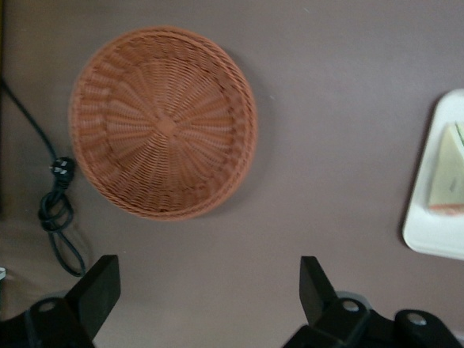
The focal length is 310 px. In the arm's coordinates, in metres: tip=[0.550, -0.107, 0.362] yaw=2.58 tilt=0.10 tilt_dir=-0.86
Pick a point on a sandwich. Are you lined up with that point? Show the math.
Sandwich: at (458, 175)
Going straight down, the gripper lands at: (244, 170)
Gap right in the picture: about 0.306 m
Gap up in the picture: about -0.008 m
Picture right, in the arm's axes = (cos(yaw), sin(yaw)) = (cos(2.58), sin(2.58)) = (-0.846, 0.533)
Picture up, in the arm's axes = (-sin(yaw), cos(yaw)) = (-0.533, -0.846)
Move = gap right * picture right + gap up * picture up = 0.306 * (-0.846, 0.533) + (-0.008) * (-0.533, -0.846) = (-0.255, 0.170) m
Target = tip + move = (0.550, -0.107) + (-0.255, 0.170) = (0.295, 0.063) m
Distance to move = sqrt((-0.255)^2 + 0.170^2) = 0.306 m
Lined up (within 0.02 m)? 0.306 >= 0.02, so no
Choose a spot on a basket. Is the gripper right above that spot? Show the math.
Basket: at (163, 122)
Going straight down, the gripper lands at: (244, 170)
Gap right in the picture: about -0.135 m
Gap up in the picture: about 0.071 m
Picture right, in the arm's axes = (cos(yaw), sin(yaw)) = (cos(2.58), sin(2.58)) = (-0.846, 0.533)
Picture up, in the arm's axes = (-sin(yaw), cos(yaw)) = (-0.533, -0.846)
Move = gap right * picture right + gap up * picture up = -0.135 * (-0.846, 0.533) + 0.071 * (-0.533, -0.846) = (0.076, -0.132) m
Target = tip + move = (0.550, -0.107) + (0.076, -0.132) = (0.626, -0.239) m
Distance to move = sqrt(0.076^2 + (-0.132)^2) = 0.152 m
Lined up (within 0.02 m)? 0.152 >= 0.02, so no
